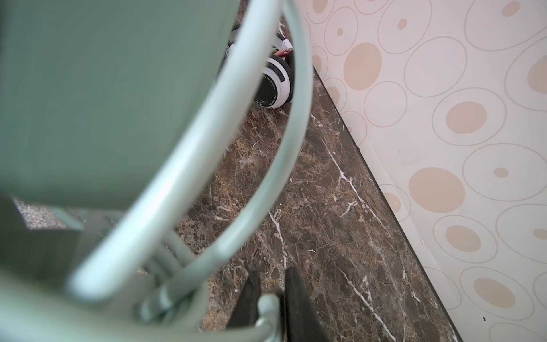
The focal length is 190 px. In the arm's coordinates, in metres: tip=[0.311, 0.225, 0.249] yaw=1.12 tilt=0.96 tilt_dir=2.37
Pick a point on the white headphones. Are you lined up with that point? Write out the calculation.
White headphones: at (274, 94)
Going straight down, the gripper lands at: (207, 267)
Offset right in the image: about 0.082 m
Offset up in the image: about 0.291 m
Image right, in the arm's axes = (cos(yaw), sin(yaw)) = (cos(1.12), sin(1.12)) = (0.436, 0.900)
Image up, in the arm's axes = (-sin(yaw), cos(yaw)) = (-0.900, 0.436)
Move = offset right * image right + offset up * image up = 0.082 * (0.436, 0.900) + 0.291 * (-0.900, 0.436) = (-0.226, 0.201) m
New position = tip + move = (0.311, 0.225) + (-0.226, 0.201) = (0.085, 0.426) m
Distance to move = sqrt((-0.226)^2 + 0.201^2) = 0.302 m
Lined up (within 0.02 m)? 0.302 >= 0.02, so no
